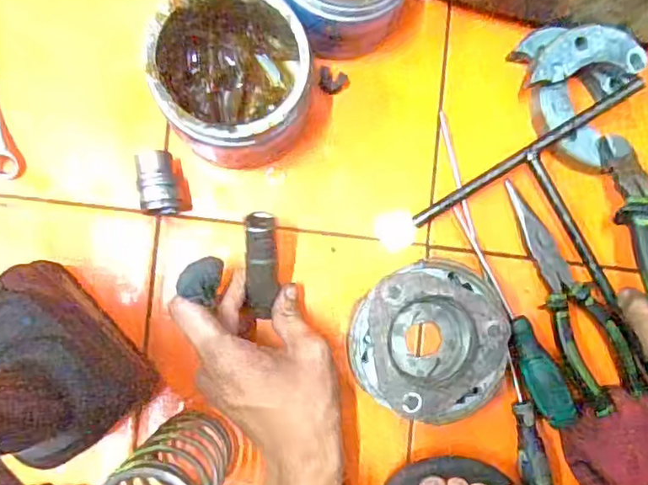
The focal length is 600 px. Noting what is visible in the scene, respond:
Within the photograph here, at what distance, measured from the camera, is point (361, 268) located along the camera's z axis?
1.498 ft

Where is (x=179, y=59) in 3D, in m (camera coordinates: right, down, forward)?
(-0.094, -0.120, 0.425)

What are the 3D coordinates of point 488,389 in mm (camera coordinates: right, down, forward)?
(121, 108, 421)

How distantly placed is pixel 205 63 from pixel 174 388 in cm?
23.0

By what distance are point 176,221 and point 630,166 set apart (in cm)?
33.5

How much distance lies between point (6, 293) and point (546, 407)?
1.219 ft

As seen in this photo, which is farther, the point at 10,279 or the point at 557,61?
the point at 557,61

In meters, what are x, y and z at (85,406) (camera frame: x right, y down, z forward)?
(-0.135, 0.095, 0.350)

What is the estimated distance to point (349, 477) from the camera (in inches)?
17.18

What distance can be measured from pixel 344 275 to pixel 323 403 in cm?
11.9

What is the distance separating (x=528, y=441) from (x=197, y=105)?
344 mm

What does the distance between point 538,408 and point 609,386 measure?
0.212ft

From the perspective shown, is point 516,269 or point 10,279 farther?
point 516,269

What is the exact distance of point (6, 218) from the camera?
43.9 cm

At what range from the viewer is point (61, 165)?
45.9cm

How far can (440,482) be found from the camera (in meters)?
0.404

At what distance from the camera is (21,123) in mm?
451

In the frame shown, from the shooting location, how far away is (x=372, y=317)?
0.420 meters

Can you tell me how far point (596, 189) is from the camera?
0.467 m

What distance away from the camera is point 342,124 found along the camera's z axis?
501mm
